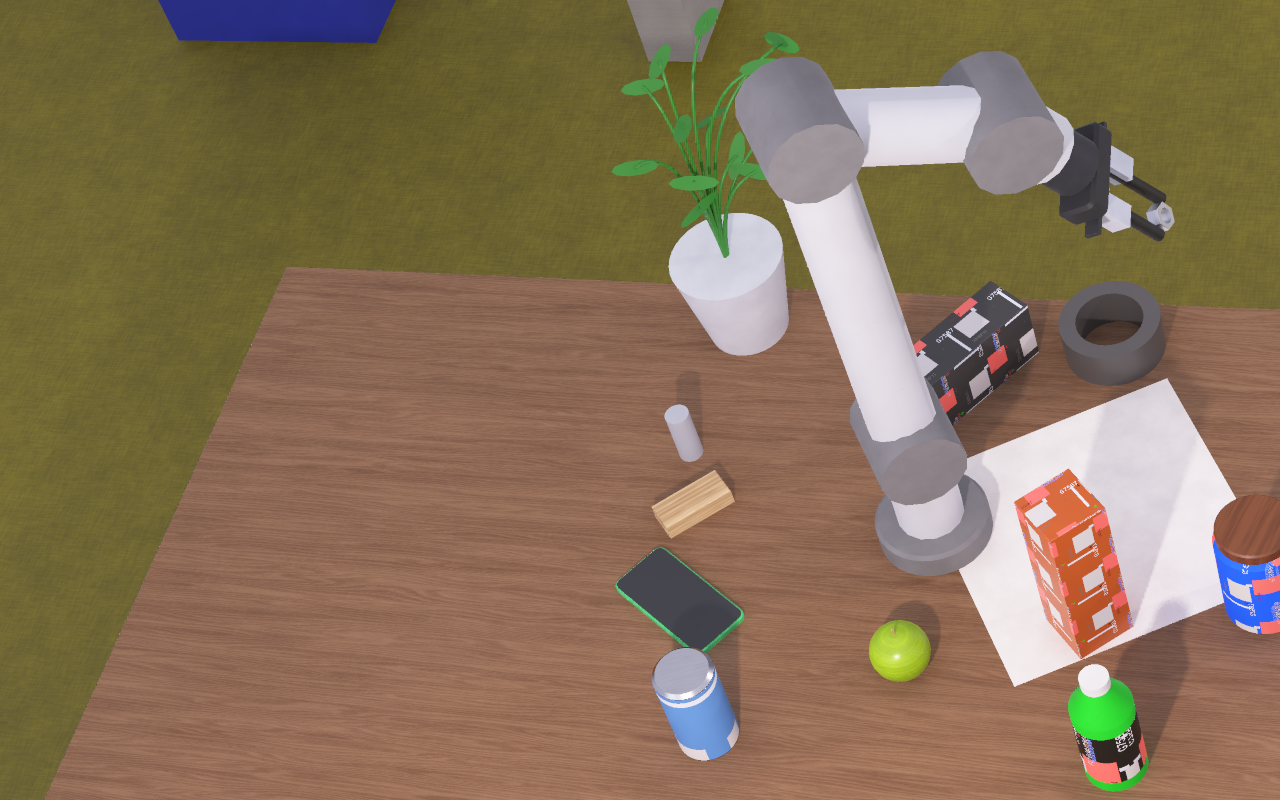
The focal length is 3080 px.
Operator: I need to know which of pixel (x=1081, y=313) and pixel (x=1190, y=89) is farther from the camera. Tell me briefly.
Robot: Pixel (x=1190, y=89) sits farther back.
Operator: Depth estimate for the bottle @ (x=1107, y=730), please. Tell me briefly.
Robot: It's 3.01 m away.
Operator: Quick one: depth of pixel (x=43, y=297)? Tell me briefly.
Robot: Looks like 5.01 m.
Operator: What's the depth of the box @ (x=976, y=349) in this frame? Tell me briefly.
Robot: 3.41 m, roughly.
